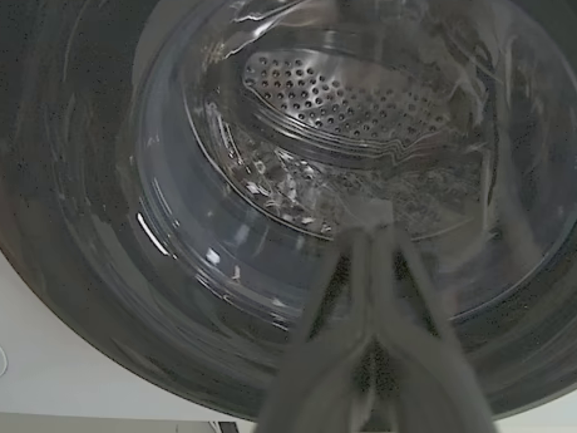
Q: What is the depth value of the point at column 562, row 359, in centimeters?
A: 43.9 centimeters
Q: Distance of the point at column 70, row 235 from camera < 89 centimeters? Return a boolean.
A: true
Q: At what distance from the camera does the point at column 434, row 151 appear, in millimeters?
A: 419 millimeters
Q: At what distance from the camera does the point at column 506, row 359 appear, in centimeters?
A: 45.4 centimeters
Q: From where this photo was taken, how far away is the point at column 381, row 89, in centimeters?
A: 39.7 centimeters
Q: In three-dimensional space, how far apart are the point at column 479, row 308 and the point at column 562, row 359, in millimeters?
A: 70 millimeters
